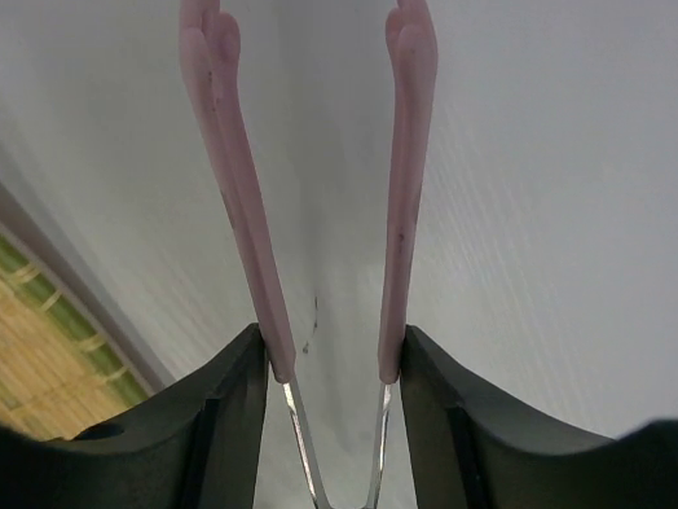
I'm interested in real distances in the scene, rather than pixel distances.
What distance separates the point at (602, 203) from the point at (43, 327)?
Answer: 19.2 cm
How far is the point at (606, 78) located from the point at (527, 200)?
Answer: 4.4 cm
Q: distance between the point at (18, 314) and the point at (390, 31)?
Answer: 14.4 cm
25 cm: is the point at (606, 78) farther than that from the camera? Yes or no?
Answer: no
Hey, which is nearer the camera, the point at (390, 31) or the point at (602, 203)?
Answer: the point at (390, 31)
Give the depth of the point at (18, 314) relative to the camera.
Answer: 16.0 cm
